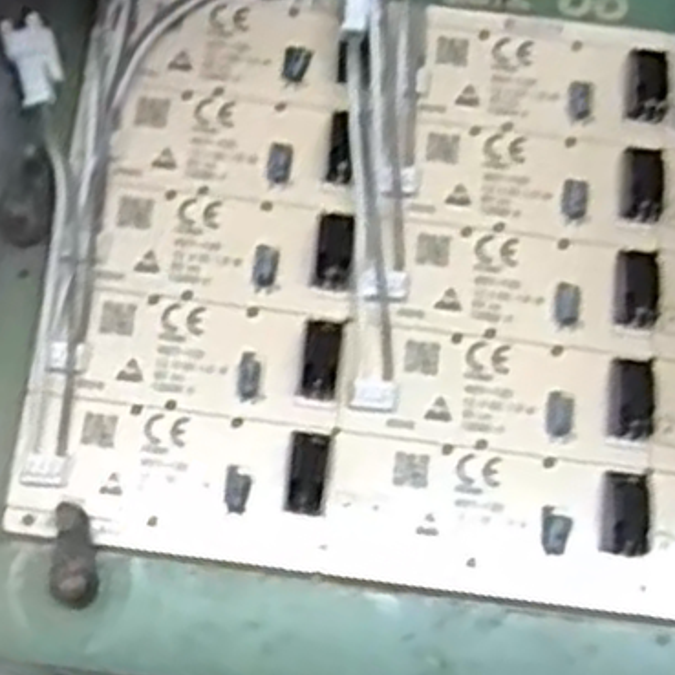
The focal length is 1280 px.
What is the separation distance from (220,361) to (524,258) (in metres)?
0.070

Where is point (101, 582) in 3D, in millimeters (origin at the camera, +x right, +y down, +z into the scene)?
(-48, 50, 259)

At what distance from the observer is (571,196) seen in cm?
28.5

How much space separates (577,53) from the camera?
29.5 cm

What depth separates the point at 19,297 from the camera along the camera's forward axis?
27.0 cm

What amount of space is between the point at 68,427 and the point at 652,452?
12.2 centimetres

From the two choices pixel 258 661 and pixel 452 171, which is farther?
pixel 452 171

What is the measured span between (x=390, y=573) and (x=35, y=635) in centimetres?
7.2

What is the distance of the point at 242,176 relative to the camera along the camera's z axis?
0.925 ft

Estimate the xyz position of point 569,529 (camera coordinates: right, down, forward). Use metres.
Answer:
(0.047, 0.039, 0.265)

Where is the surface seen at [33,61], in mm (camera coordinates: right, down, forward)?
(-65, -59, 269)

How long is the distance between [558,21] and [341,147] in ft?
0.207

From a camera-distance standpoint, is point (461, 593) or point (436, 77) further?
point (436, 77)

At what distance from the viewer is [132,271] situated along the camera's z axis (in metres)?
0.274

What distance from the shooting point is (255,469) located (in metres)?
0.265

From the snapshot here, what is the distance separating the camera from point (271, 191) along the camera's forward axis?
281mm

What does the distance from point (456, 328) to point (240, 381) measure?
1.88 inches

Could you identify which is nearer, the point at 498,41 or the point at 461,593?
the point at 461,593

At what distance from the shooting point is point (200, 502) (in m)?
0.264

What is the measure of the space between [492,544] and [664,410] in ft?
0.153

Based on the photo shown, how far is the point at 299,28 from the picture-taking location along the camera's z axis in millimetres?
291
